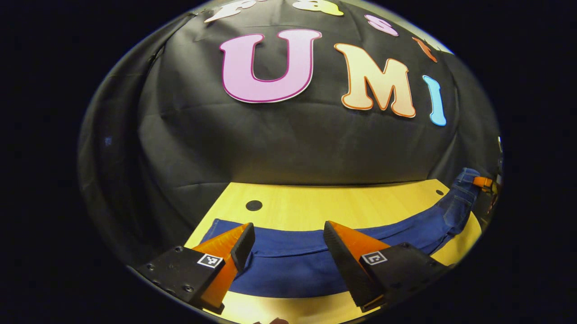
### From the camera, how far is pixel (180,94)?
0.338 m

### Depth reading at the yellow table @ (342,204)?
0.432 m

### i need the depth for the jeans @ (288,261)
0.245 m

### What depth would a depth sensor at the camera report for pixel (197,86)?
0.334 m

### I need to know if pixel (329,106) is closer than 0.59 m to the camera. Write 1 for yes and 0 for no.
1

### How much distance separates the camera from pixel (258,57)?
0.300 m

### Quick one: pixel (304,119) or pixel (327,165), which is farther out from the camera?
pixel (327,165)

